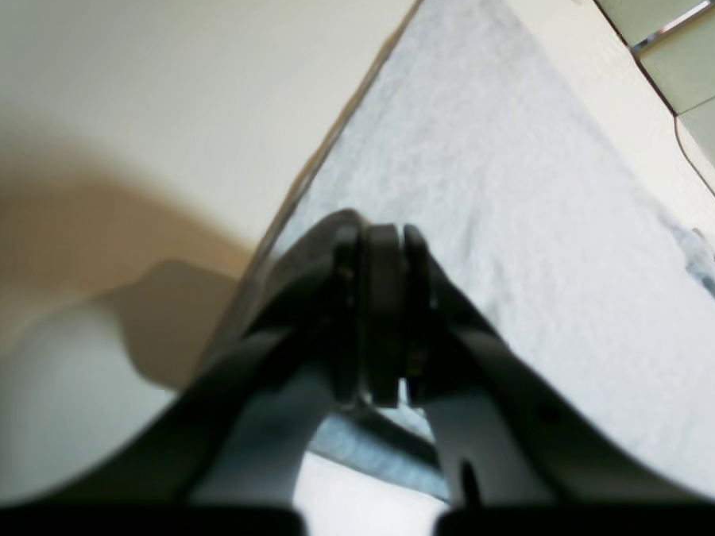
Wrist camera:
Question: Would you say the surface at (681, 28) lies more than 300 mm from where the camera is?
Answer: Yes

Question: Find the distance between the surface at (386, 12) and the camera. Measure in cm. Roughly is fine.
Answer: 27 cm

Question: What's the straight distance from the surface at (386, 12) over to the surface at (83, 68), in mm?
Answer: 178 mm

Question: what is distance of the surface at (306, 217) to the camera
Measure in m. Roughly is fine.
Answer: 0.19 m

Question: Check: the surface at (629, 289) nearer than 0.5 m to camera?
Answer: Yes

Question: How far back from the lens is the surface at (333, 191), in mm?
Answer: 201 mm

